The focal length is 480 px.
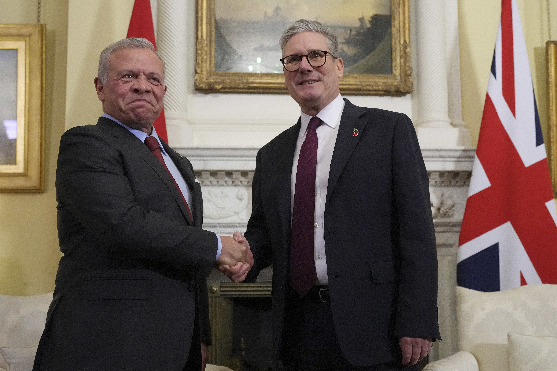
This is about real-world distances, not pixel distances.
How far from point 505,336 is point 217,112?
2420 millimetres

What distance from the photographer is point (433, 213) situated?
3.45m

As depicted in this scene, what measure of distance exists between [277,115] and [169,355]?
7.83 ft

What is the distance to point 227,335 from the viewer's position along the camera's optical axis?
3434mm

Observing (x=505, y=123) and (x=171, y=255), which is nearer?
(x=171, y=255)

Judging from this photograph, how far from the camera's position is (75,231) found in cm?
158

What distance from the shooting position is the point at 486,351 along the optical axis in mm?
2688

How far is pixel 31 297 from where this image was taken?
2984mm

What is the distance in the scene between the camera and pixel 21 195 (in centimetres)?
360

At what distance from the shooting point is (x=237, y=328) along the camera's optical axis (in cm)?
358

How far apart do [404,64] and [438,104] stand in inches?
16.2

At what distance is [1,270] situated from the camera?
3.55 metres

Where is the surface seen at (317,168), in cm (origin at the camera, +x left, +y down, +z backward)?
(-15, -7, -184)

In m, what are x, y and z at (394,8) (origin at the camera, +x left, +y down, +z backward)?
(-0.90, -1.37, -3.69)

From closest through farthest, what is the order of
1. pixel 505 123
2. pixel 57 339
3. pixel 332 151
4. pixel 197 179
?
pixel 57 339 → pixel 332 151 → pixel 197 179 → pixel 505 123

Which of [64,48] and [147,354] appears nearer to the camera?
[147,354]

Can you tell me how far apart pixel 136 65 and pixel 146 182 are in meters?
0.45

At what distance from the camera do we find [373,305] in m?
1.62

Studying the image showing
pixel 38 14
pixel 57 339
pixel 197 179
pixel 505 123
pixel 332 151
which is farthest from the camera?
pixel 38 14

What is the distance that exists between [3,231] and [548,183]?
12.5ft

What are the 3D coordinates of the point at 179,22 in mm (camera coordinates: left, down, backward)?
(731, -1212, -3547)

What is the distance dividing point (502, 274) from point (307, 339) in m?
1.92

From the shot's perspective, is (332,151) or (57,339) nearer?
(57,339)
